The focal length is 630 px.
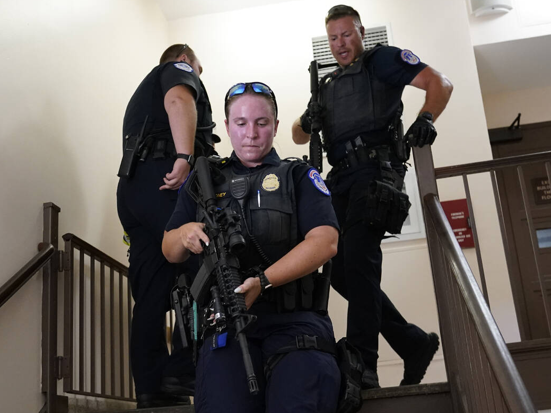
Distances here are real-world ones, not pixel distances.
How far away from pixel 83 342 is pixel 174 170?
96cm

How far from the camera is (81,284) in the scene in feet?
9.69

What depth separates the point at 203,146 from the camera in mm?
2938

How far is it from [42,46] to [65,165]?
0.57 metres

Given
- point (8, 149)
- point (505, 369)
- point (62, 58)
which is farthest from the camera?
point (62, 58)

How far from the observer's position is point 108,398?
10.3 feet

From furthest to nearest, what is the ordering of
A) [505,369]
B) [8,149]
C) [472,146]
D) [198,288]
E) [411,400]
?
1. [472,146]
2. [8,149]
3. [411,400]
4. [198,288]
5. [505,369]

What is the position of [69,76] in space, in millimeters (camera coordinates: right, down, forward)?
(-1074, -681, 3287)

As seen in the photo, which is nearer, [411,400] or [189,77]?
[411,400]

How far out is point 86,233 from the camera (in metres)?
3.27

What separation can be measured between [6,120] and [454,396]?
6.74 ft

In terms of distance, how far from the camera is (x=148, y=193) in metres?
2.71

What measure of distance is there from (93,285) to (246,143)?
1.59m

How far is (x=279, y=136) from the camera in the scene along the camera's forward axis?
16.5 ft

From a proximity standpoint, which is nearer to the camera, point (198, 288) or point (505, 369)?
point (505, 369)

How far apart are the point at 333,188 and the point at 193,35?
3.09 m

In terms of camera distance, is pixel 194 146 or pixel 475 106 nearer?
pixel 194 146

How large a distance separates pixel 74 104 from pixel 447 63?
3.01 meters

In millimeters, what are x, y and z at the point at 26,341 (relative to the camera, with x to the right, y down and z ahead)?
(-1006, 544, 2549)

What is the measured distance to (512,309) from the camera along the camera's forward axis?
450 cm

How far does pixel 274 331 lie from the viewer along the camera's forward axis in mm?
1661

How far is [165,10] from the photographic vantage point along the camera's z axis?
5272 mm

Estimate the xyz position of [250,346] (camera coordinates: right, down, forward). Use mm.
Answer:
(-66, 367, 1635)
